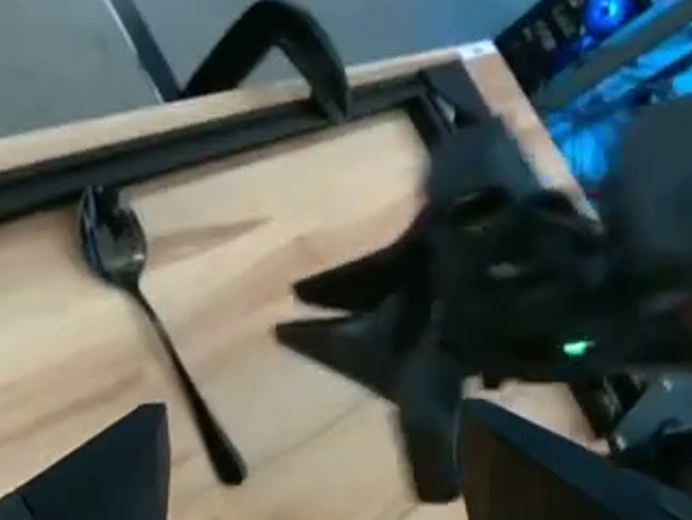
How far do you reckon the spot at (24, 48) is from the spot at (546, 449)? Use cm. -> approximately 154.7 cm
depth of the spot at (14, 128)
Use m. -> approximately 1.299 m
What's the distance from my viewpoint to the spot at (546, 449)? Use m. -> approximately 0.087 m
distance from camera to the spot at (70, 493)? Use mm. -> approximately 68 mm
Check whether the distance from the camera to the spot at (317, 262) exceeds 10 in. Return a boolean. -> true
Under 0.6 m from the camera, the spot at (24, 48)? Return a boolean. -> false
